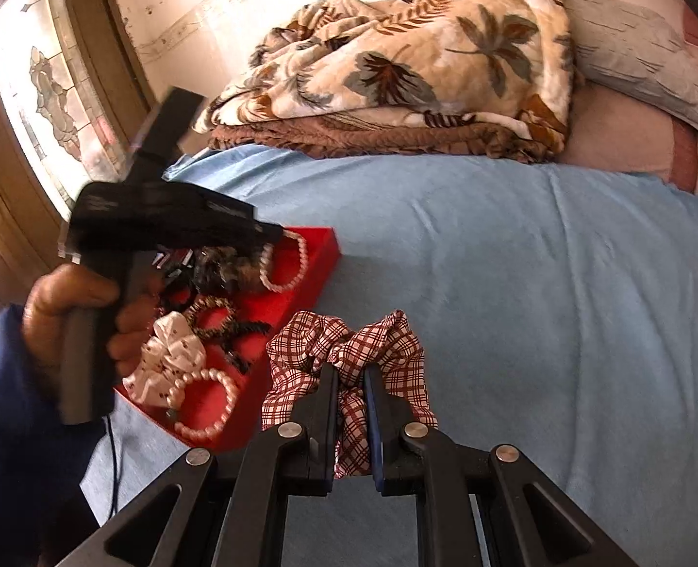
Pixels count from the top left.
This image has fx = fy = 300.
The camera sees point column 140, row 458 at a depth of 18.3 cm.
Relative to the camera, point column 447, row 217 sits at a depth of 32.3 cm.
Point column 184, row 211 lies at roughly 13.8 cm from the camera.
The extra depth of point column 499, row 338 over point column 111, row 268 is 8.1 cm.
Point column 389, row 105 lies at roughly 42.0 cm from the camera.
